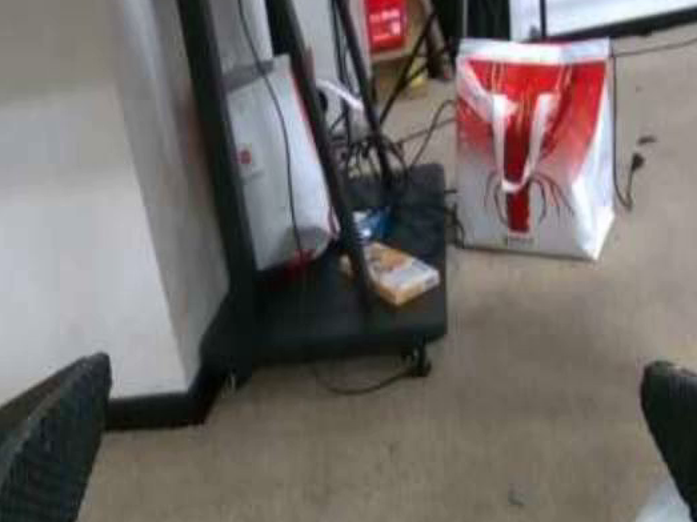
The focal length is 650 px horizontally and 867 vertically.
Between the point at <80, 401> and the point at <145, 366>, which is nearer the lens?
The point at <80, 401>

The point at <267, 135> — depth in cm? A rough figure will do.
About 111 cm

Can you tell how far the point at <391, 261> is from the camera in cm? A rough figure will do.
About 114 cm

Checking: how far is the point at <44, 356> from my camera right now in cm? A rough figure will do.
About 103 cm

